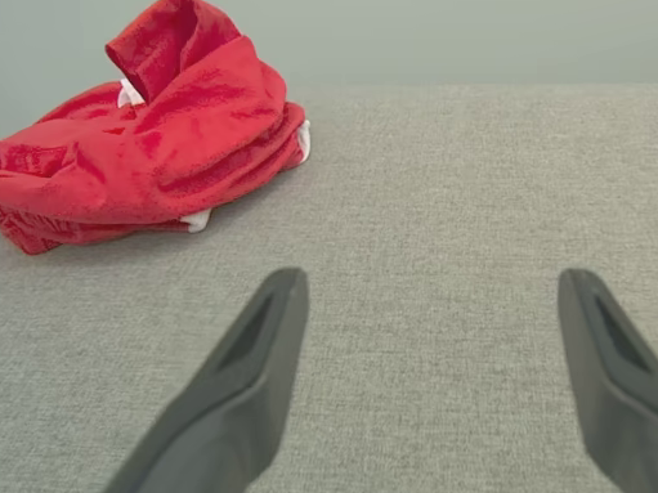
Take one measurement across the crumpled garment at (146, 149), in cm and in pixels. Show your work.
True size ≈ 14.6 cm
Endpoints: (22, 251), (258, 58)
Size in pixels = √((258 - 22)² + (251 - 58)²) = 305 px
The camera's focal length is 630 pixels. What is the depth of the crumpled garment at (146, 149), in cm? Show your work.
Distance from the camera = focal length × true size / size in pixels = 630 × 14.6 / 305 = 30.2 cm
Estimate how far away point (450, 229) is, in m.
0.286
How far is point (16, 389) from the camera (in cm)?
22.9
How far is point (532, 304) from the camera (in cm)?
24.5
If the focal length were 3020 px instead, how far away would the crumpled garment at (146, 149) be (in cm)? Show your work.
Distance from the camera = focal length × true size / size in pixels = 3020 × 14.6 / 305 = 144.6 cm
